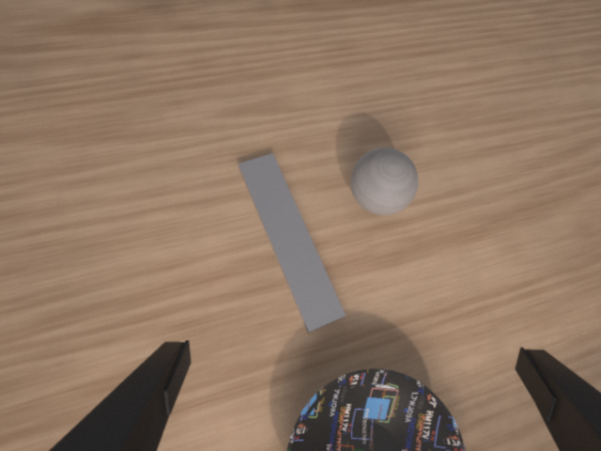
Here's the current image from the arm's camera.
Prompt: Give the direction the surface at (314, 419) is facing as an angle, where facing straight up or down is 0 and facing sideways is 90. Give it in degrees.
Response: 46 degrees

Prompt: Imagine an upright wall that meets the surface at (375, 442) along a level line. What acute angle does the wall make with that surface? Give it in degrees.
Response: 90 degrees

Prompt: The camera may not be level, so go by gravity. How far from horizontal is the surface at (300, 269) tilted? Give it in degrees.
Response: 0 degrees

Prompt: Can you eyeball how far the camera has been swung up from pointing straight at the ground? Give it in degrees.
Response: 22 degrees

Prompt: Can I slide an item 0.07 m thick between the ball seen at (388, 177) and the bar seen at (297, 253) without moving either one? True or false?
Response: False

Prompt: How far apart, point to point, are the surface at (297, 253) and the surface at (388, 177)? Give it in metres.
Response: 0.09 m

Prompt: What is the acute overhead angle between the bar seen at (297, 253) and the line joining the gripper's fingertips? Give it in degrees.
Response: 65 degrees

